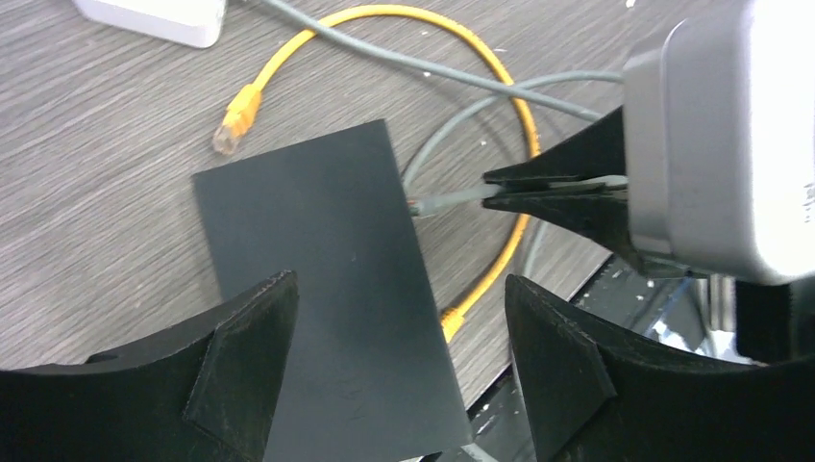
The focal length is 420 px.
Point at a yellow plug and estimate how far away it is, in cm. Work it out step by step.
Pixel: (241, 110)
Edges: (221, 153), (255, 85)
Size in the image = √((255 - 221)² + (153 - 85)²) = 76 px
Real size ≈ 4.1 cm
Depth = focal length · real size / size in the image = 420 · 4.1 / 76 = 22.7 cm
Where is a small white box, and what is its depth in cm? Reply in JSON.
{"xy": [182, 21], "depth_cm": 20.6}
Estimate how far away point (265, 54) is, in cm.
24.6
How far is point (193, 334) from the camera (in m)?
0.087
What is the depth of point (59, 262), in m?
0.196
